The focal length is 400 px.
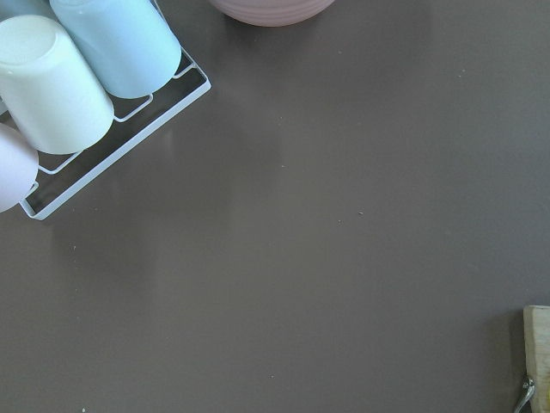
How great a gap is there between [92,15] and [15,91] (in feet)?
0.249

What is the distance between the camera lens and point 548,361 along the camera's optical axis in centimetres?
33.6

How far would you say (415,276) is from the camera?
375mm

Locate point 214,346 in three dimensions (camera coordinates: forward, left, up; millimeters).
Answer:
(374, 57, -129)

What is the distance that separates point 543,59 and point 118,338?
20.00 inches

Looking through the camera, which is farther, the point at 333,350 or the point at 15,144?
the point at 333,350

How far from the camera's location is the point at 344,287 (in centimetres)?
37.7

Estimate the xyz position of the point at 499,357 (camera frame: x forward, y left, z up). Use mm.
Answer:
(357, -201, -133)

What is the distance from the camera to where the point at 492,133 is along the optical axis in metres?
0.396

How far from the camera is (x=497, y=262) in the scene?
0.372 m

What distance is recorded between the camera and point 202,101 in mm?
423

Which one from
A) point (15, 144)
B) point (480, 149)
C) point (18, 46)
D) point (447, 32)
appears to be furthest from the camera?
point (447, 32)

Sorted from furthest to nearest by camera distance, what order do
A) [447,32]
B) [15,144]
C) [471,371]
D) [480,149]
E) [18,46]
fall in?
[447,32] > [480,149] > [471,371] > [15,144] > [18,46]

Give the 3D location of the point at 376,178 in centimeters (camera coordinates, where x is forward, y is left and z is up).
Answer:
(39.5, -10.0, 3.0)

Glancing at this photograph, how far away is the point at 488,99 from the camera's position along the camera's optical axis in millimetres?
403

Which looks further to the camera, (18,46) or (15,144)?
(15,144)

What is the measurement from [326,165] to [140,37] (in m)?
0.202

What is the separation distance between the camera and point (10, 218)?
0.411m

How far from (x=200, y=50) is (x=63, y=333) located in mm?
321

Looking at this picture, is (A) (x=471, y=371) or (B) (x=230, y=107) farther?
(B) (x=230, y=107)

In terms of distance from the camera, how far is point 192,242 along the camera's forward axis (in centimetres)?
39.5

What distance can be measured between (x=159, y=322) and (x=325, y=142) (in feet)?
0.786

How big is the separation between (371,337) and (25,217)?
36.5 centimetres
